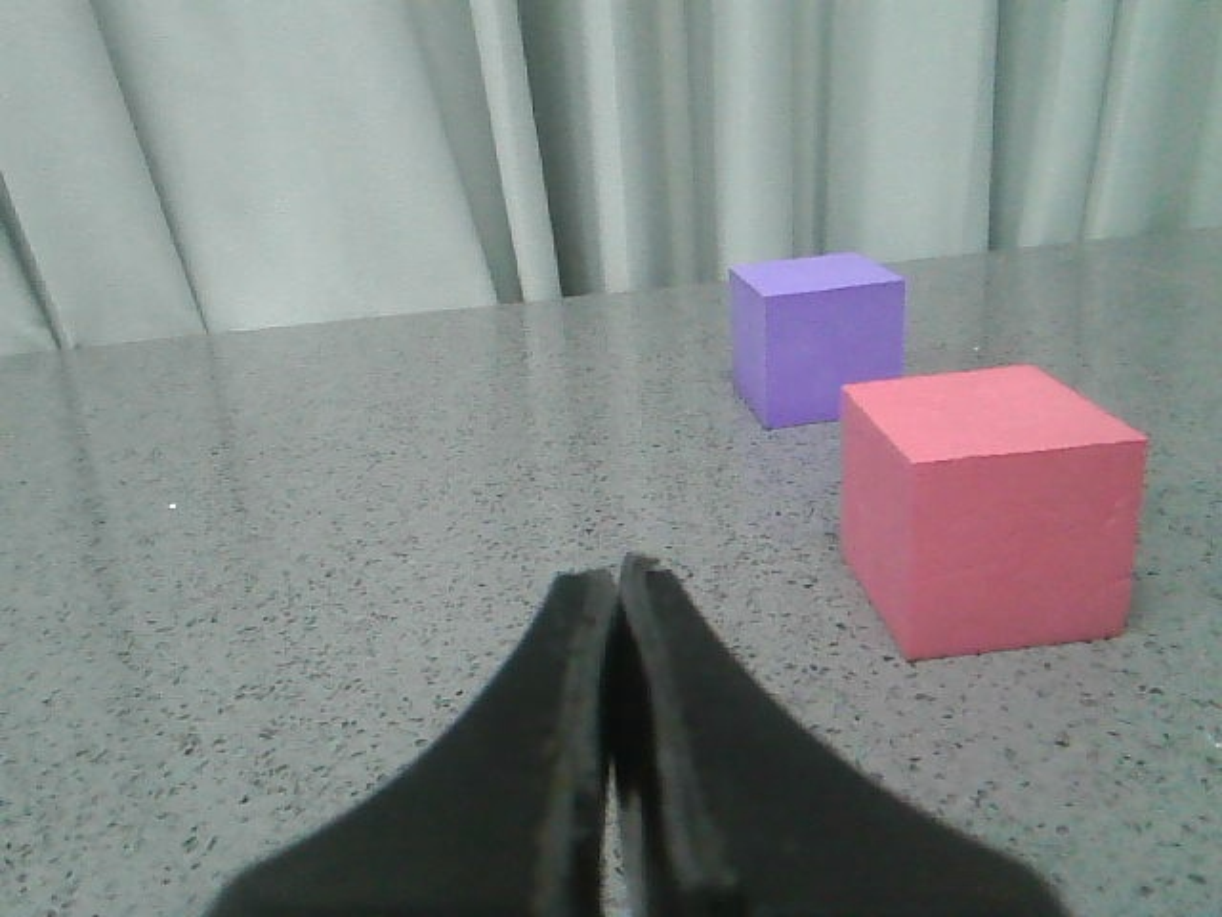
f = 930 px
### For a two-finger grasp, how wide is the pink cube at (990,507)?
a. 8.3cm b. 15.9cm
a

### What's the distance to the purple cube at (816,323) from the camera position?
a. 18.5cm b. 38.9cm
b

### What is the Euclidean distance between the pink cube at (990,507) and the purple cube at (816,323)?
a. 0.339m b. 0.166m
b

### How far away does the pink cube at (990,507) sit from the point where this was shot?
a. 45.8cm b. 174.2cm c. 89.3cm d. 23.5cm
d

